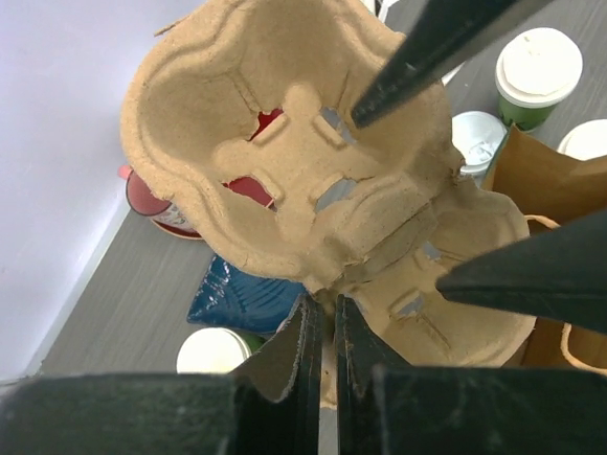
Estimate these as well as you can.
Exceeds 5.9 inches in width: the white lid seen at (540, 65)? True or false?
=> false
